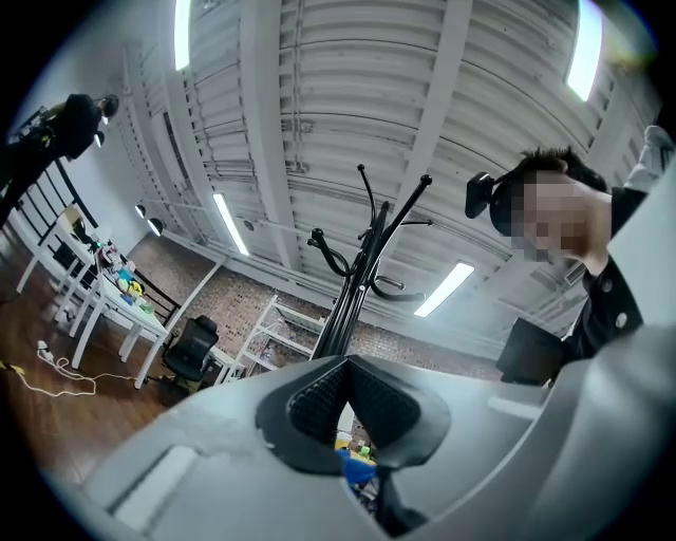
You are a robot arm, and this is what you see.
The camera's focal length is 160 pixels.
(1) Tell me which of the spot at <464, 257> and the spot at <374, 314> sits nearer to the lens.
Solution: The spot at <464, 257>.
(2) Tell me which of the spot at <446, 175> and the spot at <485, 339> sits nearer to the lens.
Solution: The spot at <446, 175>.
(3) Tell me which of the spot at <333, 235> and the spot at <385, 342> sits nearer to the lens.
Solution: The spot at <333, 235>.
